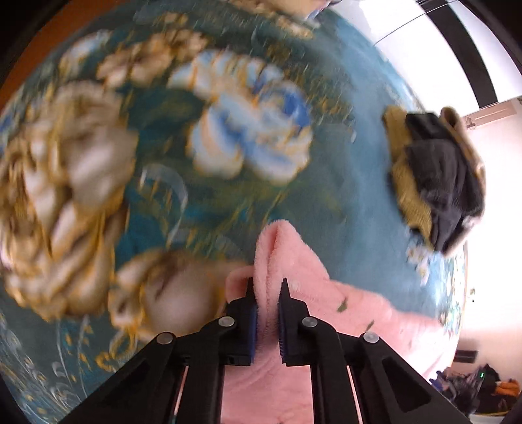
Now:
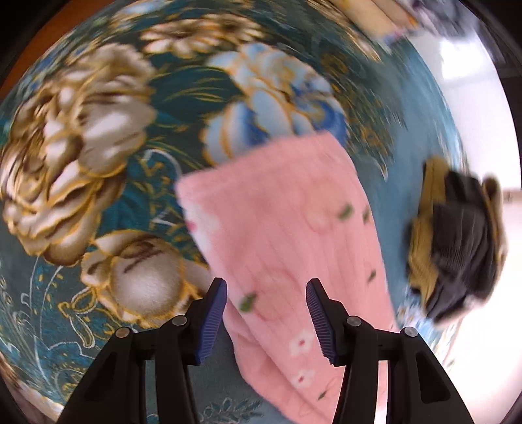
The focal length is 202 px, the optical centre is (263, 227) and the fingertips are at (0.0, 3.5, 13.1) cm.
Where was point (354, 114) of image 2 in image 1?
[310, 90]
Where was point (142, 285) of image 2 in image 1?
[178, 306]
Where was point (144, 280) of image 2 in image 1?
[178, 299]
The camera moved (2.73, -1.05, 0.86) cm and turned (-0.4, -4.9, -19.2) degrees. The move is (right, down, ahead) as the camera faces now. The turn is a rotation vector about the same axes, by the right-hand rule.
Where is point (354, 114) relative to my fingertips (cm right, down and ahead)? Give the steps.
Match in image 1: (310, 90)
Lens distortion: large, but it has little effect on this depth
Without the rotation = (310, 90) rotated by (0.4, 4.9, 19.2) degrees = (373, 110)
Shift in x = 373 - 354 = 19 px
Pixels from centre = 373 - 263 = 110 px
Depth = (focal length · move right - pixels from centre · move ahead) / shift = (202 · 2.73 - 110 · 0.86) / 19 = (551.46 - 94.6) / 19 = 456.86 / 19 = 24.0 cm
Right of the camera ≈ 13.3 cm
Down from the camera ≈ -16.5 cm
From the fingertips = (right, down, depth) - fingertips = (13.3, -16.5, 24.0) - (0.0, 3.5, 13.1) = (13.3, -20.0, 10.9) cm
Is that point where the fingertips would close? no
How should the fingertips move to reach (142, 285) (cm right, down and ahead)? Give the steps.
Match in image 1: (178, 306)
Lens distortion: too large to triangulate
Depth ≈ 13.9 cm
Right of the camera ≈ -9.9 cm
Down from the camera ≈ 4.8 cm
From the fingertips = (right, down, depth) - fingertips = (-9.9, 4.8, 13.9) - (0.0, 3.5, 13.1) = (-9.9, 1.3, 0.8) cm
Is that point where the fingertips would close? no
